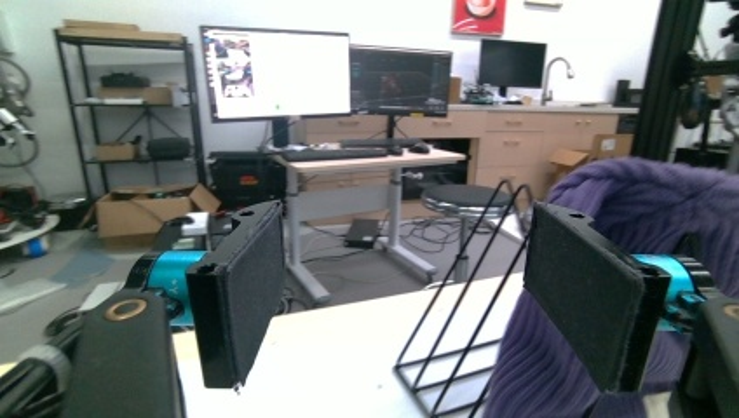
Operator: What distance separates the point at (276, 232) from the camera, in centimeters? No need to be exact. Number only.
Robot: 10
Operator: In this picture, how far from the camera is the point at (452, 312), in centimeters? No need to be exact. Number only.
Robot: 32
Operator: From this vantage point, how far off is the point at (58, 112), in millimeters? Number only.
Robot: 2515
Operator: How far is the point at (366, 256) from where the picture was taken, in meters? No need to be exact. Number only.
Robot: 2.20
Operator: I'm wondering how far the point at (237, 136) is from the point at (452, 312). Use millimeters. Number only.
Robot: 2898
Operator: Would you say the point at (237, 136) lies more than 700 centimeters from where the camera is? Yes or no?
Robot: no
